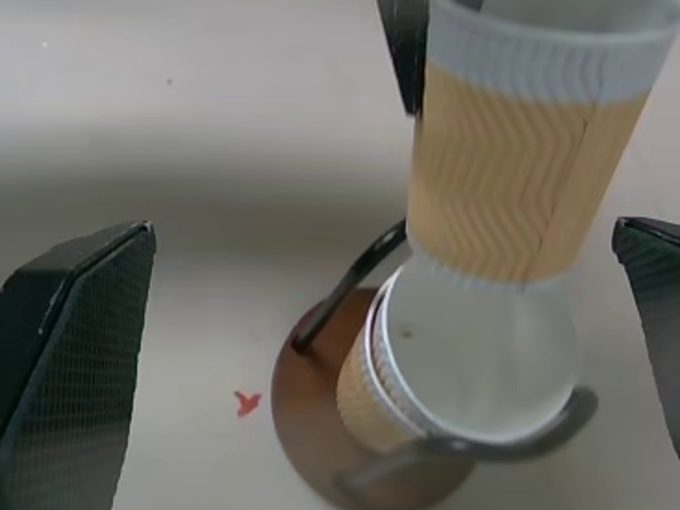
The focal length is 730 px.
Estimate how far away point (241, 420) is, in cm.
32.0
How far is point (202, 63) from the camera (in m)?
0.404
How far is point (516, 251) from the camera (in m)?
0.203
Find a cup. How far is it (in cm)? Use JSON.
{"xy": [538, 75], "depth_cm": 16.7}
